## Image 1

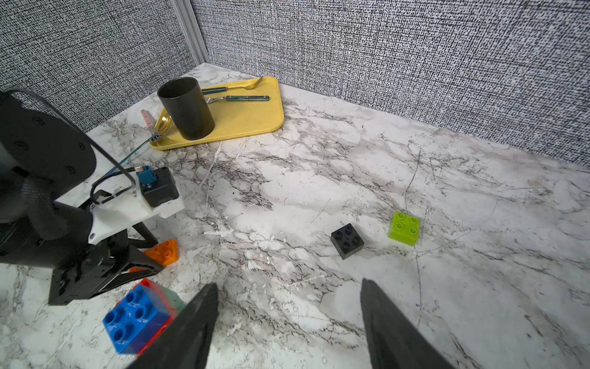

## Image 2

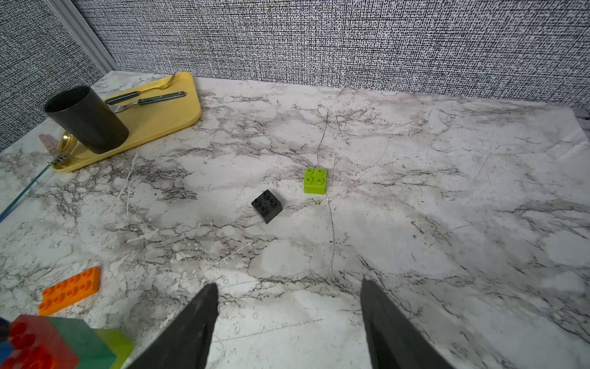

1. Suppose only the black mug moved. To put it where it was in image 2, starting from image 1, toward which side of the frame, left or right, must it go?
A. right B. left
B
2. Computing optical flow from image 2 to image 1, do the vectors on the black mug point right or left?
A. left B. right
B
